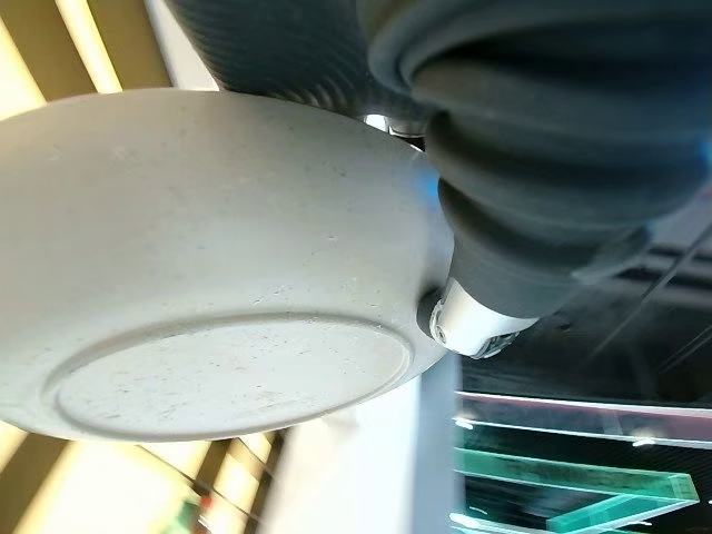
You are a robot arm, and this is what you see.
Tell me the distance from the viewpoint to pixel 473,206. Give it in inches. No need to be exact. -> 3
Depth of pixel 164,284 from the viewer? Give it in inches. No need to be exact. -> 3
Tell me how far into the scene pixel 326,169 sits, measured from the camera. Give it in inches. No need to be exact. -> 4
